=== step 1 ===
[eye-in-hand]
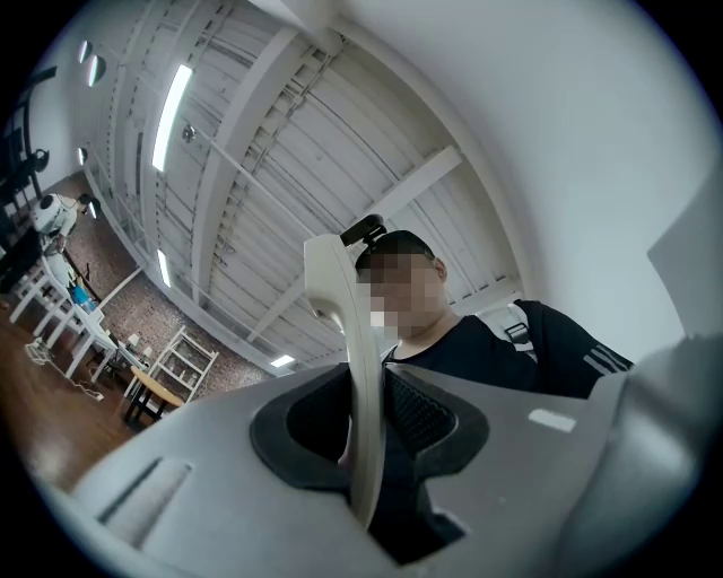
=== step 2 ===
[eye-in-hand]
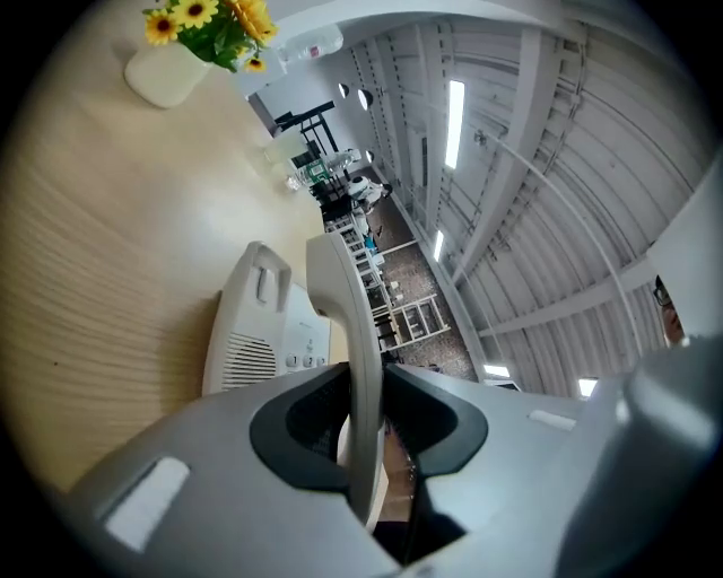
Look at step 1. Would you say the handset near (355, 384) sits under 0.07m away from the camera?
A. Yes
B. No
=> B.
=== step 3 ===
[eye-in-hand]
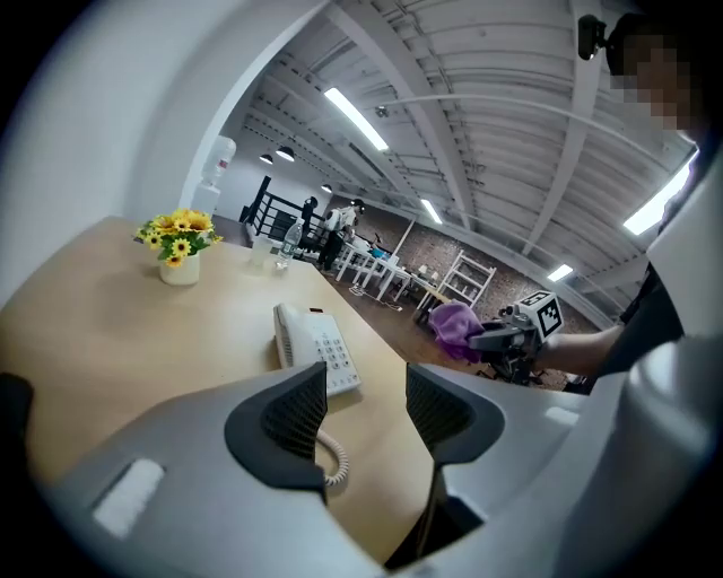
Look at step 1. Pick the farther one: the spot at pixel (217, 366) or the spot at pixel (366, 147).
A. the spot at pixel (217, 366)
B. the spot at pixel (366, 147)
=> A.
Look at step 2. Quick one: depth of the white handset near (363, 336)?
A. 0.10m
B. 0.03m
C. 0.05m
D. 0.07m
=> A.
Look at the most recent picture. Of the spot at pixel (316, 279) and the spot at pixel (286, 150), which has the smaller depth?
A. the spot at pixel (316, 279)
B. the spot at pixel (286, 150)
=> A.
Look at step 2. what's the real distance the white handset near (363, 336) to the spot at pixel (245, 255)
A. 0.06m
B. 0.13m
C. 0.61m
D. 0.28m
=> B.
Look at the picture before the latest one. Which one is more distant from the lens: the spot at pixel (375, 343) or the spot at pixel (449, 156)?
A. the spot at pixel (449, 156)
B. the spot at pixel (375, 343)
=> A.
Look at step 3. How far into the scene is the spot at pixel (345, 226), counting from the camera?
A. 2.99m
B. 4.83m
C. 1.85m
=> A.
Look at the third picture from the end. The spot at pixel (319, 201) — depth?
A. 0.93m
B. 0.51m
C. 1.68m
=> C.
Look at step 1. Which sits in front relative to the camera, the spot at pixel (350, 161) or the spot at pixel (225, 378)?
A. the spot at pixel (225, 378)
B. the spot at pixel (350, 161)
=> B.
